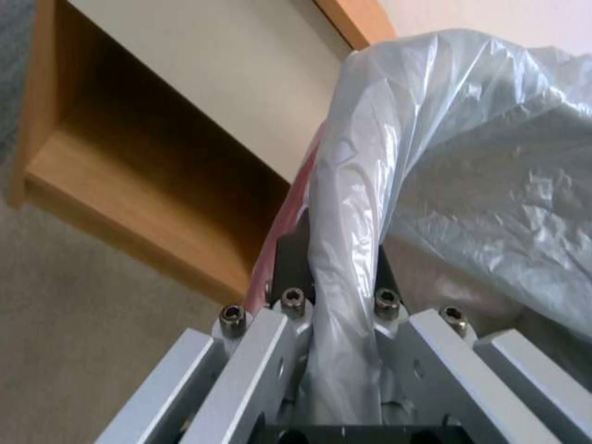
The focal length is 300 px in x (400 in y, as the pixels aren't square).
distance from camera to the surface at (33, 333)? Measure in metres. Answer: Roughly 0.381 m.
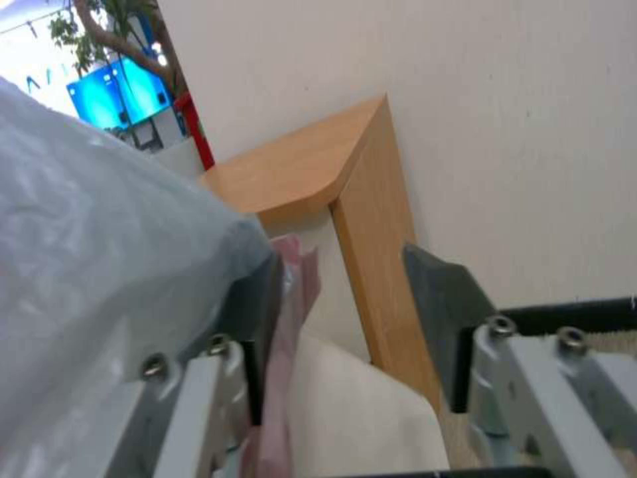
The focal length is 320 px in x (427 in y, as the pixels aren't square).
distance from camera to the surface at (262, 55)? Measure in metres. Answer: Roughly 0.644 m.
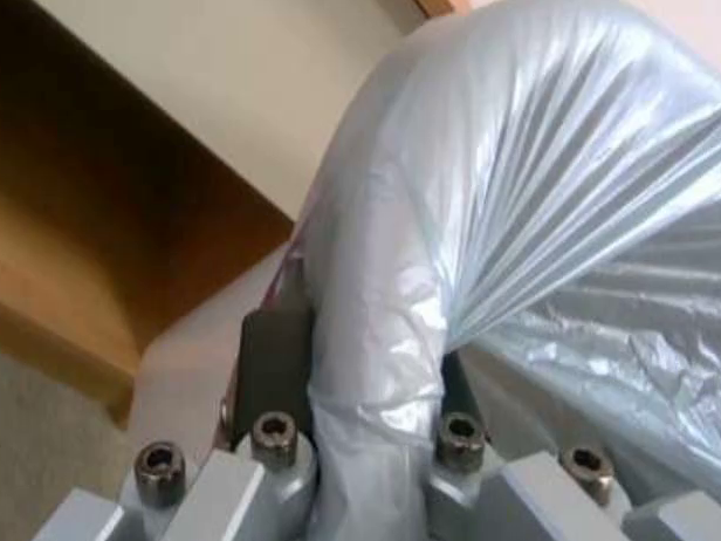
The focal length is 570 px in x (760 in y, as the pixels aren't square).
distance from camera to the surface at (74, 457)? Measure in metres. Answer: Roughly 0.512 m.
